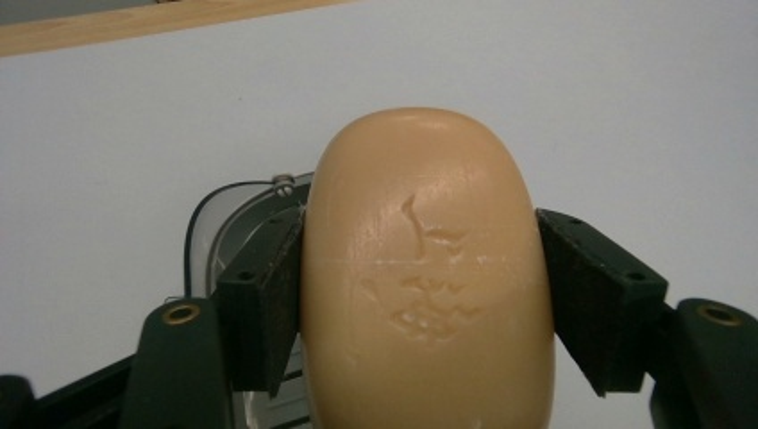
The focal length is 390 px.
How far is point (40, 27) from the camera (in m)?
0.315
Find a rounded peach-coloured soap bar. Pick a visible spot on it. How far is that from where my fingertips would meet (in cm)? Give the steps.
Where the fingertips would meet: pixel (412, 240), depth ≈ 11.4 cm
Rounded peach-coloured soap bar: pixel (428, 320), depth ≈ 7.4 cm
Forward = object depth − fingertip depth = 7.4 − 11.4 = -4.0 cm
Right of the fingertips ≈ 0.0 cm
Down from the fingertips ≈ 1.3 cm
Total distance = √(forward² + right² + down²) = √((-4.0)² + 0.0² + 1.3²) = 4.2 cm
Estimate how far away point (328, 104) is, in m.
0.266
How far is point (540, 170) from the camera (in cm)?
24.5
